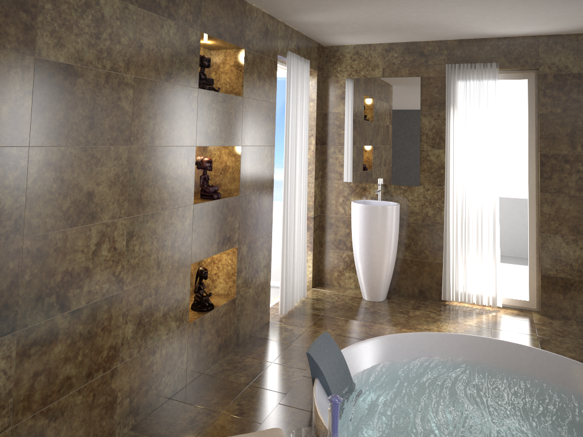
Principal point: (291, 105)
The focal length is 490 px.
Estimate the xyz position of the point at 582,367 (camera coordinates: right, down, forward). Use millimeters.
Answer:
(1712, 1544, 2893)

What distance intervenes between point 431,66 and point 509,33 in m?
0.76

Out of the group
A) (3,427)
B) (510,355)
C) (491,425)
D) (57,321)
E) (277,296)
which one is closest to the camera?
(3,427)

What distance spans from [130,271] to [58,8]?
133 centimetres

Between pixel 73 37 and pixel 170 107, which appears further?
pixel 170 107

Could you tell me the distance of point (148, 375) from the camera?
2.62 meters

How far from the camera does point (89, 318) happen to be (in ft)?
7.33

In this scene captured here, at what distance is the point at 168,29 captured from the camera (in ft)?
9.11

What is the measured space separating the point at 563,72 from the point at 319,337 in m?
3.20

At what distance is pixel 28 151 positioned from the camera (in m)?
1.94

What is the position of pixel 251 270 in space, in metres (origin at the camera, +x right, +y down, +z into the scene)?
(-0.30, 1.25, 3.72)

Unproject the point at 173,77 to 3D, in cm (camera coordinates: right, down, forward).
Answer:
(-68, -16, 283)

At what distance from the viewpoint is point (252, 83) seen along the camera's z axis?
12.3 ft

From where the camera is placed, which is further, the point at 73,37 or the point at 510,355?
the point at 510,355

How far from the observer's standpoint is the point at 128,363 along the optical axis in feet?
8.11

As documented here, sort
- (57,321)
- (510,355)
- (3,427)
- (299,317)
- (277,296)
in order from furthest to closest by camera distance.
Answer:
(277,296) → (299,317) → (510,355) → (57,321) → (3,427)

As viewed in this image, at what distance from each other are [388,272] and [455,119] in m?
1.57

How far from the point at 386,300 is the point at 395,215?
0.81m

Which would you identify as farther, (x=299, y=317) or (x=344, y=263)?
(x=344, y=263)

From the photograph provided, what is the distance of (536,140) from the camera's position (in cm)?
455

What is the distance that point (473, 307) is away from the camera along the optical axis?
4.49 meters

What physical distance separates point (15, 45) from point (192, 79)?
1.20 metres

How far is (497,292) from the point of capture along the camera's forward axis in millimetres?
4467
